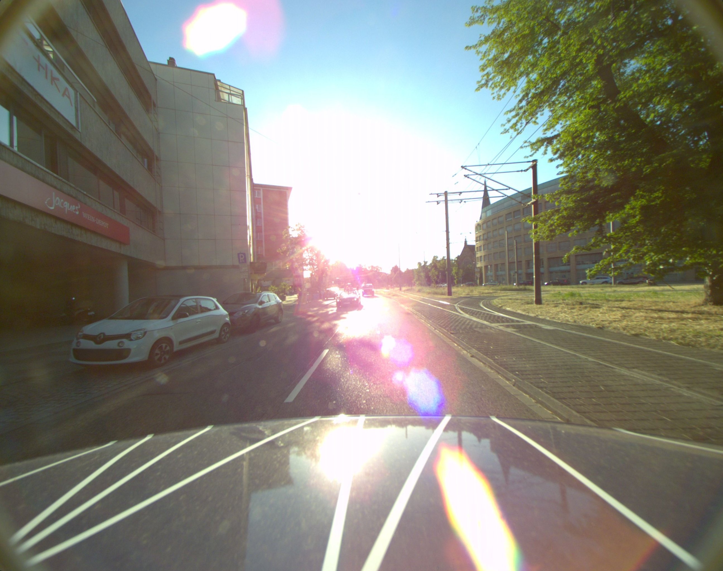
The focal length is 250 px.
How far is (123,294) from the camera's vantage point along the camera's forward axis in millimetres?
13829

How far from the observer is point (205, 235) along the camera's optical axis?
19.4m

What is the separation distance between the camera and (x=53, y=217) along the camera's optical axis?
814 cm

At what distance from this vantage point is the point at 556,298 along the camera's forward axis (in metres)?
15.1

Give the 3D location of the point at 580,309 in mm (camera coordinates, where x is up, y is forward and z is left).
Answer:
(-799, 9859, -8447)

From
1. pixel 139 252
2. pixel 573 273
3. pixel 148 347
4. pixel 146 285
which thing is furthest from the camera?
pixel 573 273

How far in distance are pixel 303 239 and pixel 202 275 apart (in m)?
22.0

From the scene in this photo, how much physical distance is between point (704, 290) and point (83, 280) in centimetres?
3065

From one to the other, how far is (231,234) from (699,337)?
23.4 m

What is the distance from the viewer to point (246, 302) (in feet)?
38.3

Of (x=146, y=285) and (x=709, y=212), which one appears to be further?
(x=146, y=285)

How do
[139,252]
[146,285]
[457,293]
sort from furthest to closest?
[457,293]
[146,285]
[139,252]

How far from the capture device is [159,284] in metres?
18.4

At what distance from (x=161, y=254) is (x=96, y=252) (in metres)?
7.36

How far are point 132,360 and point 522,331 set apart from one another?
9.95m

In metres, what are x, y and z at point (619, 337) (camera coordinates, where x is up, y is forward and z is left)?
(-1.24, 6.36, -6.43)

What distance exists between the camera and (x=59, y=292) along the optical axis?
54.8 ft

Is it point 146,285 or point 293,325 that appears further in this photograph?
point 146,285

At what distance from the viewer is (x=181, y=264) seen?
1897 cm

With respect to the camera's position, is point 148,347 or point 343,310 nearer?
point 148,347

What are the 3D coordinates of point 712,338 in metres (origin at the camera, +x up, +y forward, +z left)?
(-1.06, 5.35, -7.36)

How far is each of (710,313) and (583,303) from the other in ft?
13.0

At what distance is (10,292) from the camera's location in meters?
16.0
